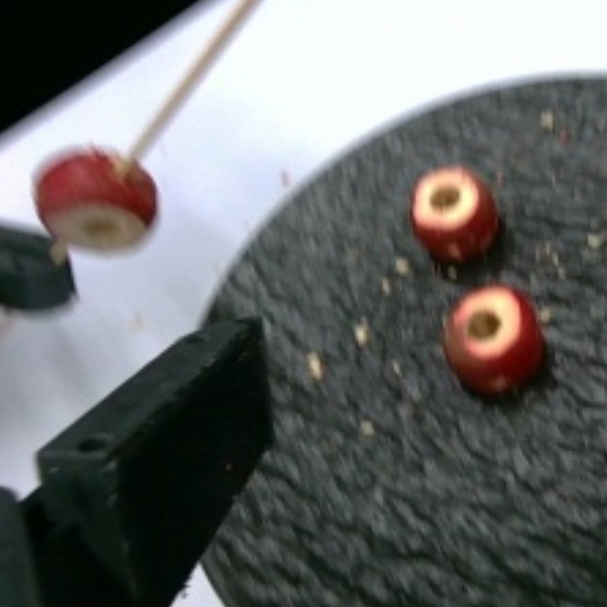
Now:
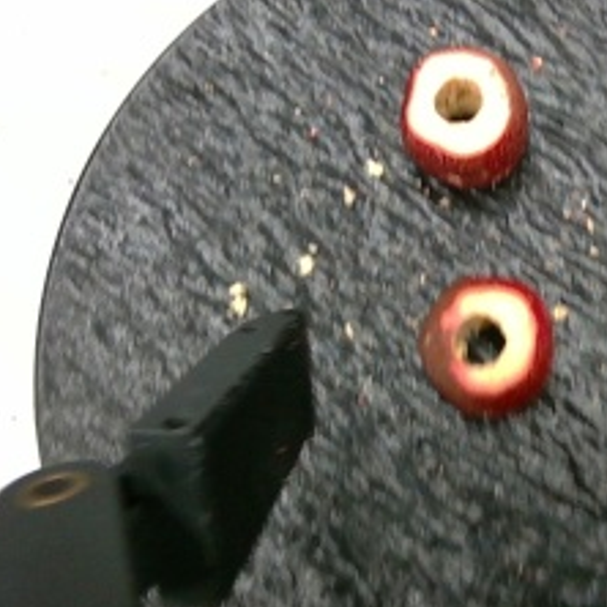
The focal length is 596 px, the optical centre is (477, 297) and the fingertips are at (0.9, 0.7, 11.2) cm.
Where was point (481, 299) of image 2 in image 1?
[479, 299]
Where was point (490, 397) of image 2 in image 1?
[496, 359]
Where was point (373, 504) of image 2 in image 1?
[423, 486]
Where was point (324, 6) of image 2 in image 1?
[355, 181]
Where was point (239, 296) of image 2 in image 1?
[315, 363]
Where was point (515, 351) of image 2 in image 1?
[508, 323]
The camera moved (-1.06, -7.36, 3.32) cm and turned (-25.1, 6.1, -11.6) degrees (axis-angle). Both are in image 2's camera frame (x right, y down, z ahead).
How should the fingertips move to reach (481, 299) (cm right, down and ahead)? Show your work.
In image 1: (479, 299)
Lens distortion: small
Corrected for the turn = (479, 299) rotated by (25.1, -6.1, 11.6) degrees = (440, 15)
Parallax in y = 15 − 299 = -284 px
Pixels from centre = 15 − 297 = -282 px
Depth = (focal length × move down − pixels from centre × move ahead) ÷ parallax = (596 × (-7.36) − (-282) × 3.32) ÷ (-284) = (-4386.56 − (-936.24)) ÷ (-284) = -3450.32 ÷ (-284) = 12.1 cm
Right of the camera = (x − centre x) × depth ÷ focal length = (481 − 477) × 12.1 ÷ 596 = 0.1 cm
Down from the camera = (y − centre y) × depth ÷ focal length = (299 − 297) × 12.1 ÷ 596 = 0.0 cm
From the fingertips = (right, down, depth) − fingertips = (0.1, 0.0, 12.1) − (0.9, 0.7, 11.2) = (-0.8, -0.7, 0.9) cm
Between the fingers? maybe
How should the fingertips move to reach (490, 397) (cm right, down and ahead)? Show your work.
In image 1: (496, 359)
Lens distortion: small
Corrected for the turn = (496, 359) rotated by (25.1, -6.1, 11.6) degrees = (445, 87)
Parallax in y = 87 − 397 = -310 px
Pixels from centre = 87 − 297 = -210 px
Depth = (focal length × move down − pixels from centre × move ahead) ÷ parallax = (596 × (-7.36) − (-210) × 3.32) ÷ (-310) = (-4386.56 − (-697.2)) ÷ (-310) = -3689.36 ÷ (-310) = 11.9 cm
Right of the camera = (x − centre x) × depth ÷ focal length = (490 − 477) × 11.9 ÷ 596 = 0.3 cm
Down from the camera = (y − centre y) × depth ÷ focal length = (397 − 297) × 11.9 ÷ 596 = 2.0 cm
From the fingertips = (right, down, depth) − fingertips = (0.3, 2.0, 11.9) − (0.9, 0.7, 11.2) = (-0.6, 1.3, 0.7) cm
Between the fingers? maybe
